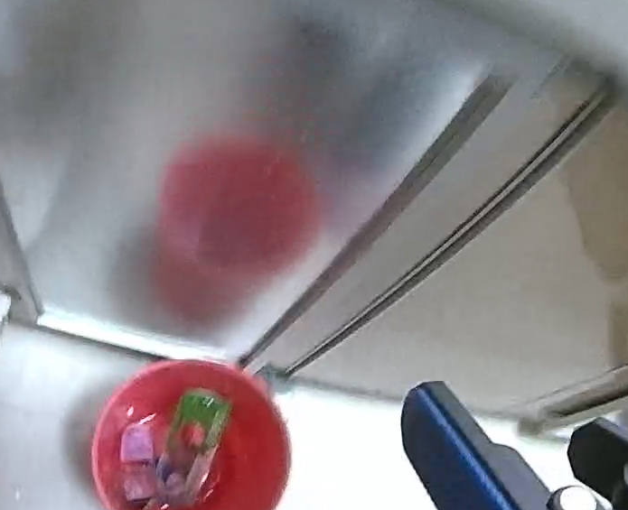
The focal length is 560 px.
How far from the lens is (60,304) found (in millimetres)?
625

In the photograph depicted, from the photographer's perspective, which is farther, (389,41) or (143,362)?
(143,362)

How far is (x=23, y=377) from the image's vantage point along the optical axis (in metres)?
0.672

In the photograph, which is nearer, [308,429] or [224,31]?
[224,31]

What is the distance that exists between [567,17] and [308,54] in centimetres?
11.7

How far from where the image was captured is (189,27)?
0.737 ft

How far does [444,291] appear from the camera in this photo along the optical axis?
0.460 metres

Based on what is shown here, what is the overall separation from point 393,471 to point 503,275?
1.649ft

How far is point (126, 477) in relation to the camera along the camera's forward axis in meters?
0.615

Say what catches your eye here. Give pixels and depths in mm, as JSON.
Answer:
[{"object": "round red plastic basin", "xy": [189, 458], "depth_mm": 640}, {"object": "brushed metal cabinet doors", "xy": [155, 86], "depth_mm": 263}, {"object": "small purple-labelled bottle", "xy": [135, 445], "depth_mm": 631}]

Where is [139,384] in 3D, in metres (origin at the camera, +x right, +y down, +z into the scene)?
(-0.180, 0.140, 0.554)

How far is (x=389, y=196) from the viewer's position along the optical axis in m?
0.340

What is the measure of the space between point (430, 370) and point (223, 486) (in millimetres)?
297

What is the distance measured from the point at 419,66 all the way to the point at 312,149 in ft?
0.286

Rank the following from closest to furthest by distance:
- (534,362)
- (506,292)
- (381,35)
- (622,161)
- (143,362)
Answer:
1. (381,35)
2. (622,161)
3. (506,292)
4. (534,362)
5. (143,362)

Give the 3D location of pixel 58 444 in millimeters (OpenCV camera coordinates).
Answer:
(-330, 265, 656)

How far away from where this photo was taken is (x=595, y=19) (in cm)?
19.0

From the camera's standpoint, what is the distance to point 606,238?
1.170 ft
